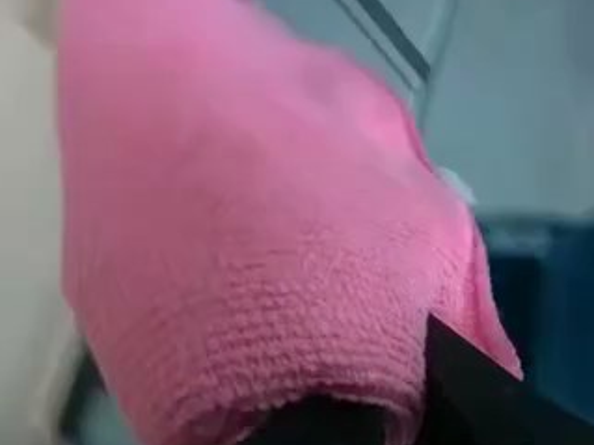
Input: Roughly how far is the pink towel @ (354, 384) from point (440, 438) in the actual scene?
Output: About 1.3cm.
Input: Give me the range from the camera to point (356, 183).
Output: About 10.0cm.
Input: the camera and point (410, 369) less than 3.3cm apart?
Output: No.
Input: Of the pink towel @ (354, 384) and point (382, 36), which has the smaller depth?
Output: The pink towel @ (354, 384).
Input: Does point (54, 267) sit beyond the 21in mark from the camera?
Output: No.
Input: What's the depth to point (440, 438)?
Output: About 7.3cm.
